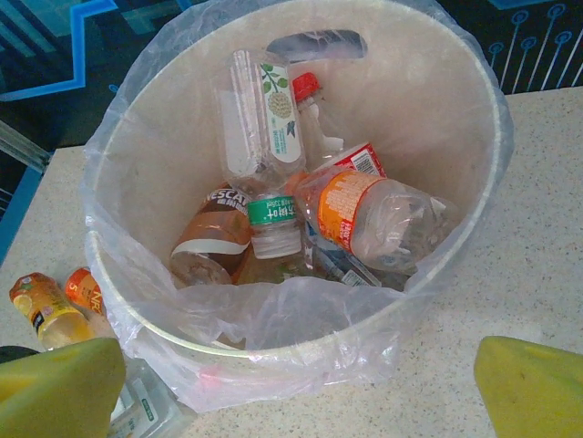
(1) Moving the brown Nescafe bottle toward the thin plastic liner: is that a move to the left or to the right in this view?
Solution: Right
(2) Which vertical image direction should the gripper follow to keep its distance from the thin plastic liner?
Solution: Down
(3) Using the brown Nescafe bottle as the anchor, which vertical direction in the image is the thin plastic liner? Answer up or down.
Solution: Up
